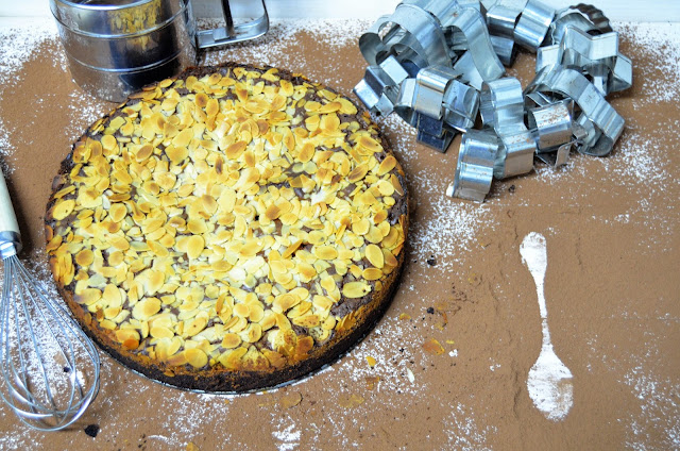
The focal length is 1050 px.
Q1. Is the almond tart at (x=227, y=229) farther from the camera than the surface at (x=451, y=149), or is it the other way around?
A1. The surface at (x=451, y=149)

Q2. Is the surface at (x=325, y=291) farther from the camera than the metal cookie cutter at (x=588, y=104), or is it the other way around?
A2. The metal cookie cutter at (x=588, y=104)

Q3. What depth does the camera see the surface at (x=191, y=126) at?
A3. 75.4 cm

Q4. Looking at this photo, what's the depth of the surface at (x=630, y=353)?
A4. 72.0 cm

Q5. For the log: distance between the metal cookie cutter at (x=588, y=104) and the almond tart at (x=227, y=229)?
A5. 29.6 cm

